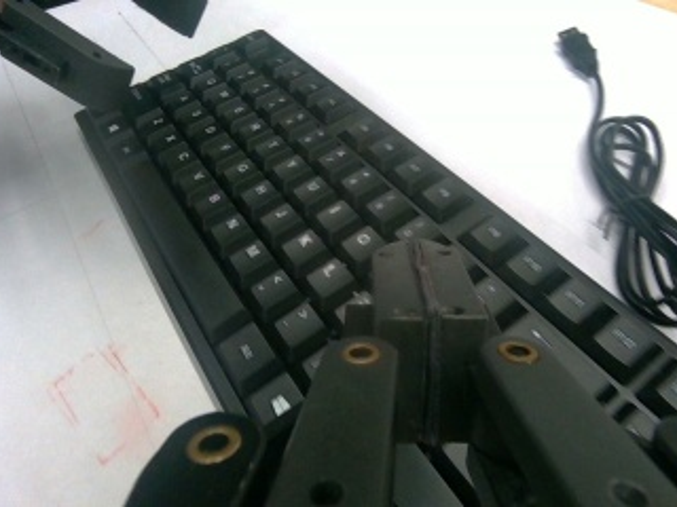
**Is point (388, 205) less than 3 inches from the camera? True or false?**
false

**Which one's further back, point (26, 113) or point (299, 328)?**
point (26, 113)

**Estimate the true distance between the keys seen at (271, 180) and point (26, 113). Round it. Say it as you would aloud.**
eight inches

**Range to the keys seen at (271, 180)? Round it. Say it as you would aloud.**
eight inches

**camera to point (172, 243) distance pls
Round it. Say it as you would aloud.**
eight inches

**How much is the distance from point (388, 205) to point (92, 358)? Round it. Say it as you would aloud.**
five inches

